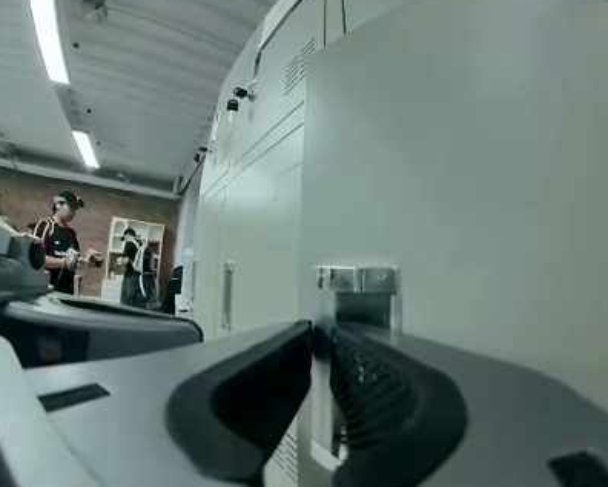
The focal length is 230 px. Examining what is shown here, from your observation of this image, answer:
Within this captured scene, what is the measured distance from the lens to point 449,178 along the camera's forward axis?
0.10 meters

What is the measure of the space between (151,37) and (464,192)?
92.48 inches

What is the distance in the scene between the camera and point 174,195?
4.18 meters

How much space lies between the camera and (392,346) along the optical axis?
0.09 meters

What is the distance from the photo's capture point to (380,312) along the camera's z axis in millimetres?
120

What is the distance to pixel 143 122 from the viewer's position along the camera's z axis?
92.95 inches

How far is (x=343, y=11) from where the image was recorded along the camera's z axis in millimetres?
181

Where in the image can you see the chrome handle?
(355,280)

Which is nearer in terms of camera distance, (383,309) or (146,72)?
(383,309)

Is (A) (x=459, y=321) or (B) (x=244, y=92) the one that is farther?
(B) (x=244, y=92)

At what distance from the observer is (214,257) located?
44.4 centimetres

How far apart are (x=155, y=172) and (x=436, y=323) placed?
4998mm

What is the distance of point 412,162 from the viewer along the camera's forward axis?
111 mm

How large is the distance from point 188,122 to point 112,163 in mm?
2292

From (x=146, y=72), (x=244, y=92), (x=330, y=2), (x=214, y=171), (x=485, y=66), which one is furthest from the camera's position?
(x=146, y=72)

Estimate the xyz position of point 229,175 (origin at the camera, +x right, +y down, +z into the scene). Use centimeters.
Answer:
(-14.3, -12.5, 41.9)

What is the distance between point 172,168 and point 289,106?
4.38 meters

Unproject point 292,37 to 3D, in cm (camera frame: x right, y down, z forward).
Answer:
(-2.3, -31.8, 27.7)
